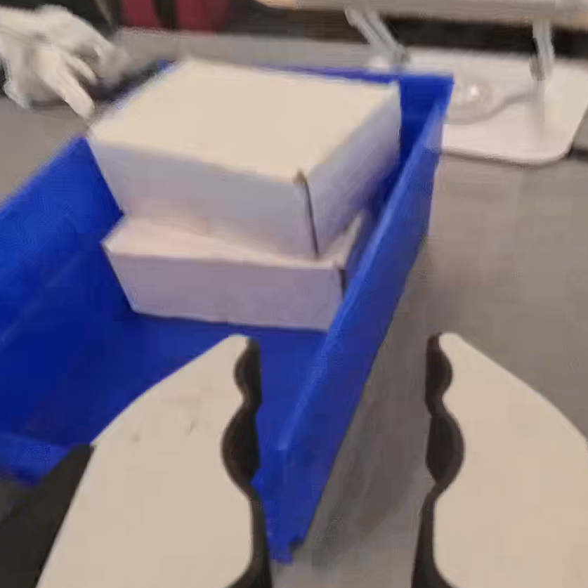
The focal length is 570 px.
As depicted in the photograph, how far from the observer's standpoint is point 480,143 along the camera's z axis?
0.49 metres

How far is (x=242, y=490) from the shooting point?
81 mm

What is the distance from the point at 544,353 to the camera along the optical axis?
1.052ft

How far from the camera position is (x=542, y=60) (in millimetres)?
483

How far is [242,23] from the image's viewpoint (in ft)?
8.99

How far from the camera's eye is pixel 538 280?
0.37 m

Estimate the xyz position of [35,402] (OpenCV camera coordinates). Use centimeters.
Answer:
(-15.6, 7.0, 35.6)

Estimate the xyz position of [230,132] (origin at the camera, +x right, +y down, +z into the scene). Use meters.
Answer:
(-0.033, -0.086, 0.340)

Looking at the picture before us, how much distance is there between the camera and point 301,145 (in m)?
0.32

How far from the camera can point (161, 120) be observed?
0.36m

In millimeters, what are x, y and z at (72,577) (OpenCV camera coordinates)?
(-27, 36, 69)

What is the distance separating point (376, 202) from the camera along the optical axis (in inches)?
14.26
